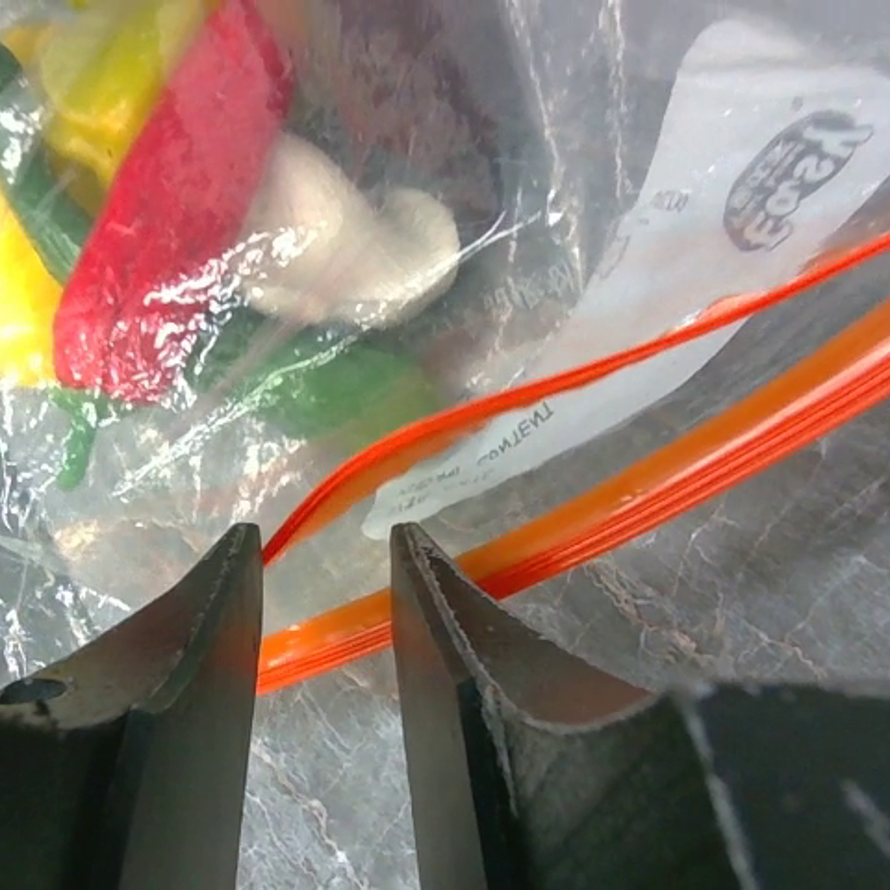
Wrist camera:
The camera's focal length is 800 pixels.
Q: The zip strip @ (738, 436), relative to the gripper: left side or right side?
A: right
